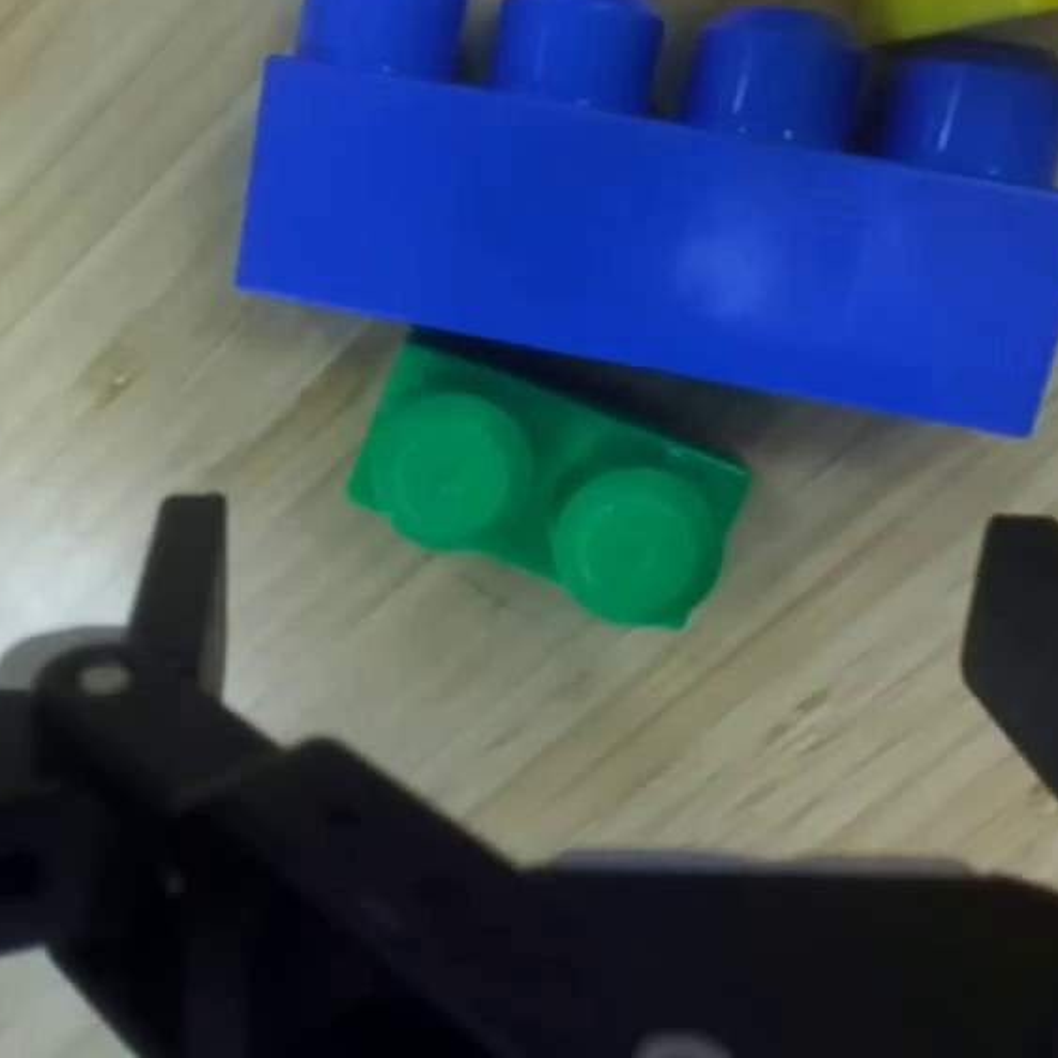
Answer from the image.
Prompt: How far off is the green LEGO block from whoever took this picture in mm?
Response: 209

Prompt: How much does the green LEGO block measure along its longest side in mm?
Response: 58

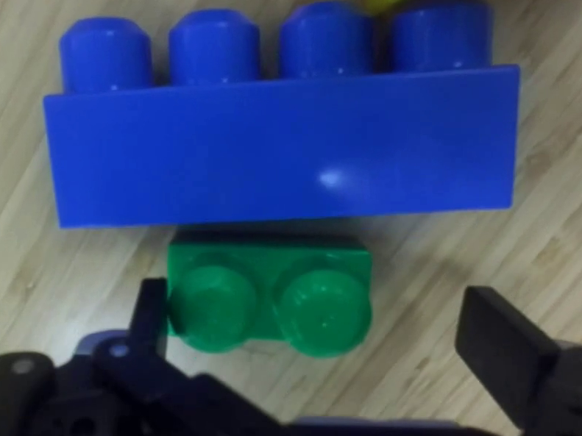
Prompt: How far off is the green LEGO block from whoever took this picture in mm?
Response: 156

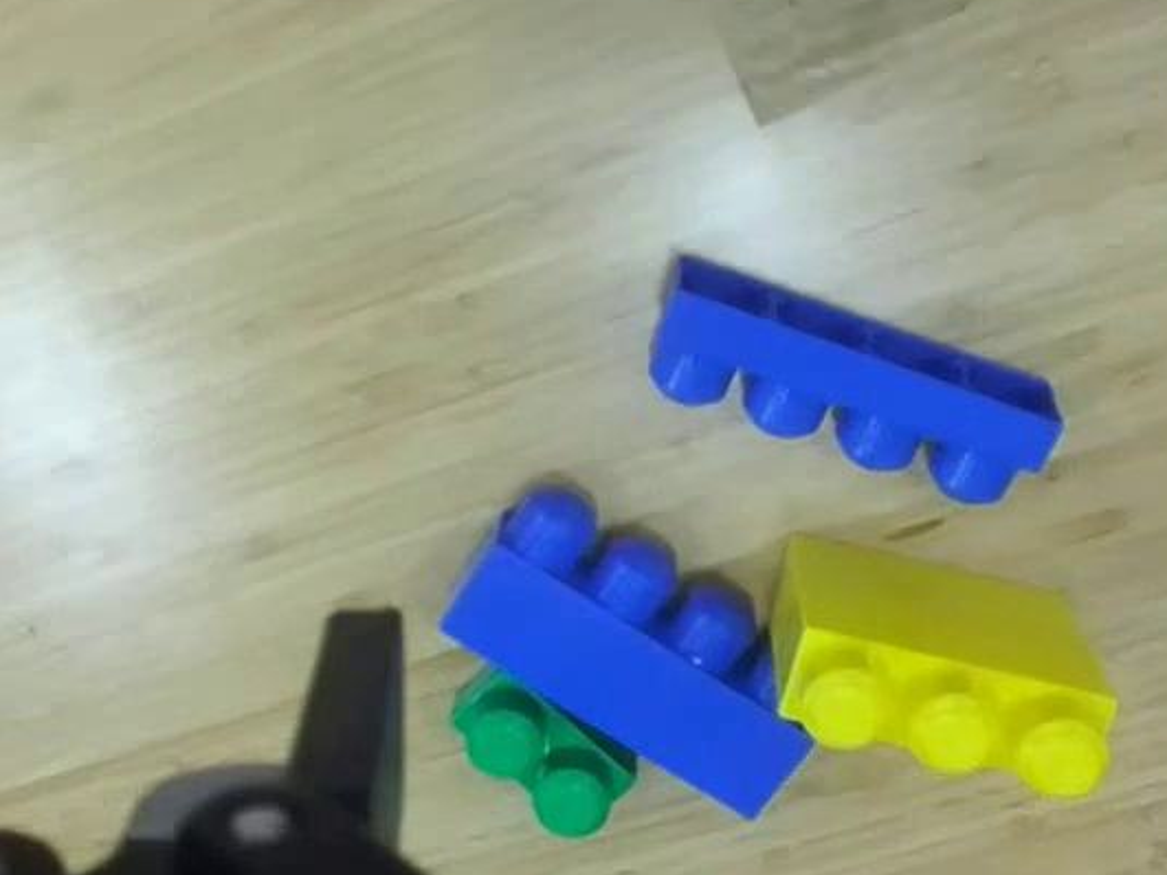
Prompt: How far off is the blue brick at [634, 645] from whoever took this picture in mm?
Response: 534

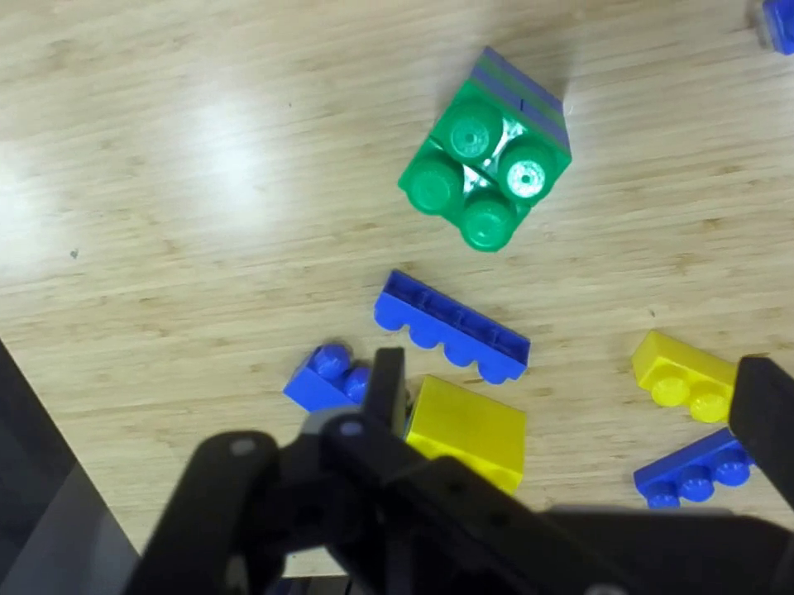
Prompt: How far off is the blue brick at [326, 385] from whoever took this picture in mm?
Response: 504

